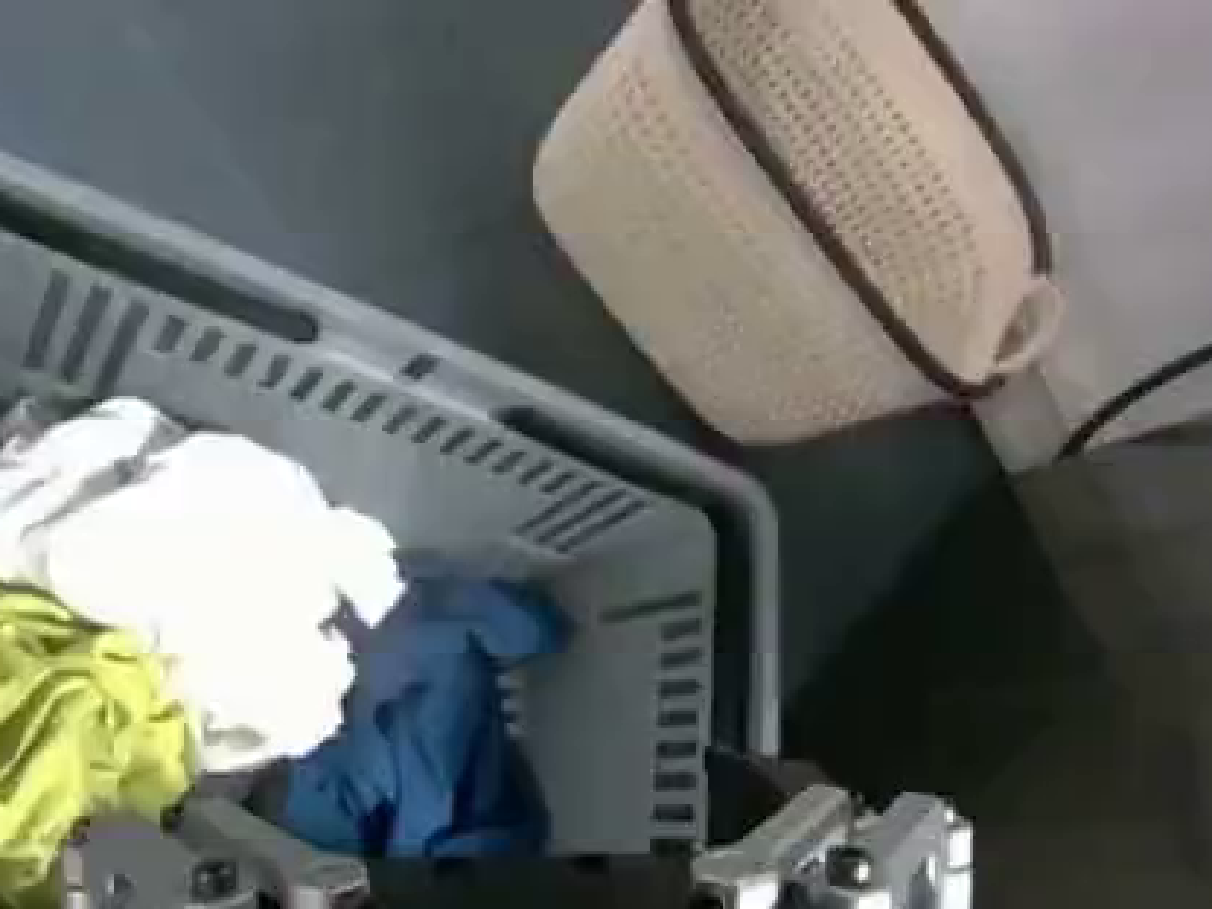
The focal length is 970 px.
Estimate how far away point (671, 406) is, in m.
0.83
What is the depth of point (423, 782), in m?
0.53
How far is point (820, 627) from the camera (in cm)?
82.3
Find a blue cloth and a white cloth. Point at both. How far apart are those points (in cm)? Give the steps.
Blue cloth: pixel (415, 788), depth ≈ 52.2 cm
White cloth: pixel (182, 534), depth ≈ 43.4 cm
Gap across the image ≈ 16.9 cm
Depth gap = 52.2 − 43.4 = 8.8 cm
Total distance = √(gap across the image² + depth gap²) = √(16.9² + 8.8²) = 19.1 cm
